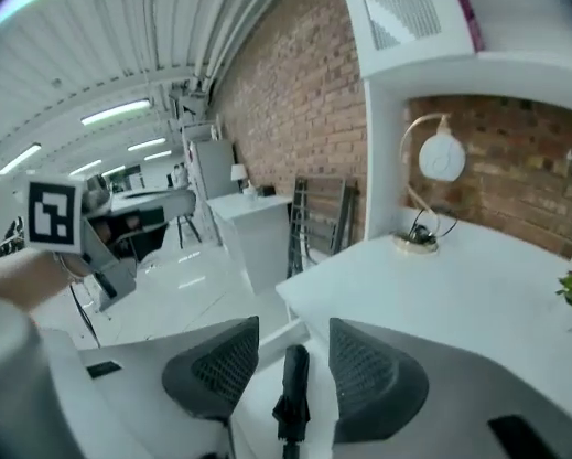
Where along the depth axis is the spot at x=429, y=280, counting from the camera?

around 31.1cm

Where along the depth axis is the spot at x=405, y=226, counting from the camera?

around 54.1cm

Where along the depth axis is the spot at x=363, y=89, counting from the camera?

around 60.3cm

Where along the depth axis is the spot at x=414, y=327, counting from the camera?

around 22.9cm

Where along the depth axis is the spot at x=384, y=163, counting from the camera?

around 47.3cm

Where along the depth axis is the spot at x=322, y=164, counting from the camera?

around 99.4cm

